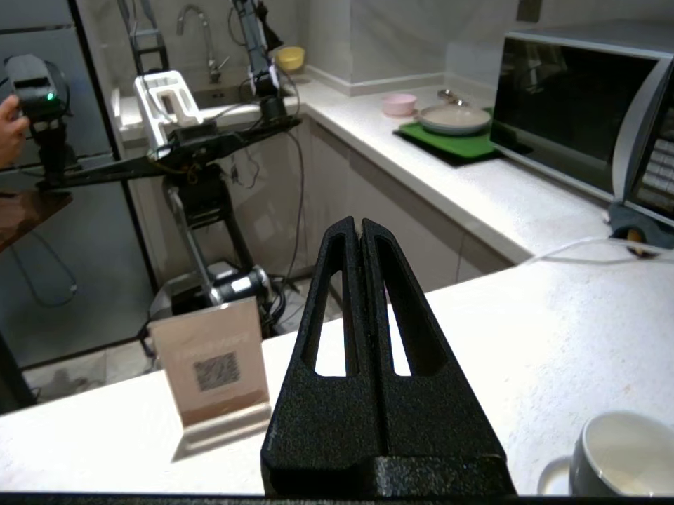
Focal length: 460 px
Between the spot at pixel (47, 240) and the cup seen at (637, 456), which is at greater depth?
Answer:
the spot at pixel (47, 240)
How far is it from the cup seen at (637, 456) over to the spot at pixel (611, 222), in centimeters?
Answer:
53.8cm
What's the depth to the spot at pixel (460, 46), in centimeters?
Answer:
168.5cm
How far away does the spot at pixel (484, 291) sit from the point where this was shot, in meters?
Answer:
0.694m
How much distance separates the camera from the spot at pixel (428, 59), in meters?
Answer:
1.746m
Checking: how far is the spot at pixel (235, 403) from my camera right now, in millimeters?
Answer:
500mm
